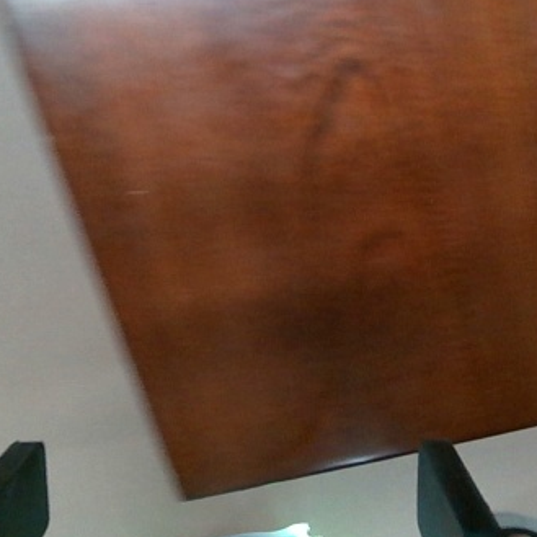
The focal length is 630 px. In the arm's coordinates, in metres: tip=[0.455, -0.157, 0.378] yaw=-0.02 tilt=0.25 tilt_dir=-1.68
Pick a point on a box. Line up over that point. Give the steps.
Box: at (299, 155)
Going straight down, the gripper lands at: (259, 235)
Error right in the picture ~ 0.021 m
Error up in the picture ~ 0.042 m
Picture right, in the arm's axes = (cos(yaw), sin(yaw)) = (cos(-0.02), sin(-0.02)) = (1.000, -0.020)
Picture up, in the arm's axes = (-sin(yaw), cos(yaw)) = (0.020, 1.000)
Move = error right * picture right + error up * picture up = 0.021 * (1.000, -0.020) + 0.042 * (0.020, 1.000) = (0.022, 0.042) m
New position = tip + move = (0.455, -0.157) + (0.022, 0.042) = (0.477, -0.115) m
Length of the move = sqrt(0.022**2 + 0.042**2) = 0.047 m
Lined up already (within 0.02 m)? 0.047 >= 0.02, so no
